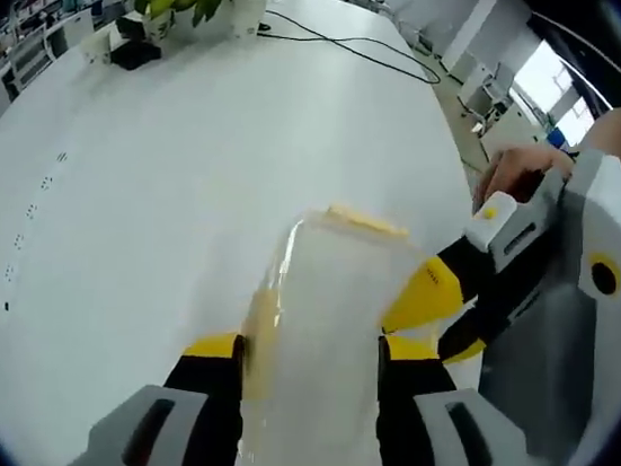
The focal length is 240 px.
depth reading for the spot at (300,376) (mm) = 167
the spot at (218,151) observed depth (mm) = 233
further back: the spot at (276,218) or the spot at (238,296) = spot at (276,218)
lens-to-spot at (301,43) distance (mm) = 408
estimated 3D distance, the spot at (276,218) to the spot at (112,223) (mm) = 167
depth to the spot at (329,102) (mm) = 321
